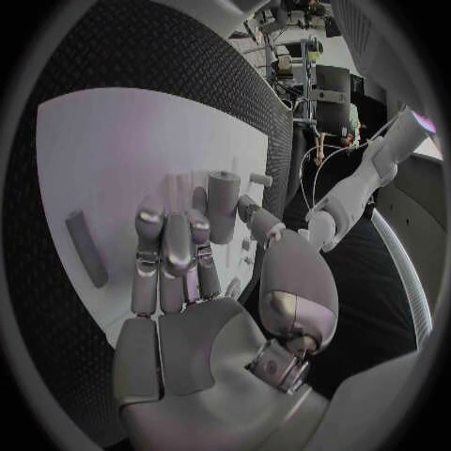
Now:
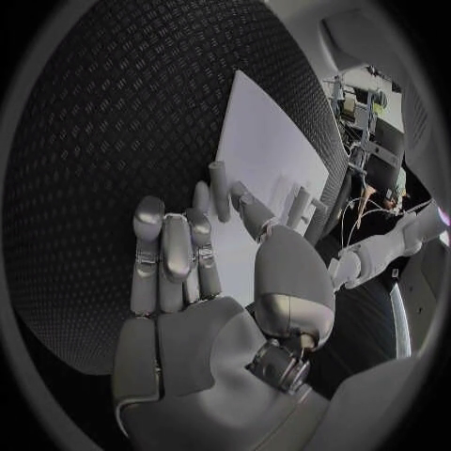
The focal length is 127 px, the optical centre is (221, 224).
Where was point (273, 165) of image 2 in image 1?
[144, 172]
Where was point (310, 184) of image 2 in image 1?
[240, 160]
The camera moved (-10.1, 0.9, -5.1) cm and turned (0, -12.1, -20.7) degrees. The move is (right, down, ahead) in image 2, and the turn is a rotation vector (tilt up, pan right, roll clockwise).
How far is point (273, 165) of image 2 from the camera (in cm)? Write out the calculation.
In image 1: (144, 172)
Lens distortion: too large to triangulate
Estimated depth ≈ 15.9 cm
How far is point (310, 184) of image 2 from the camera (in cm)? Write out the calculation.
In image 1: (240, 160)
Lens distortion: too large to triangulate
Estimated depth ≈ 24.9 cm
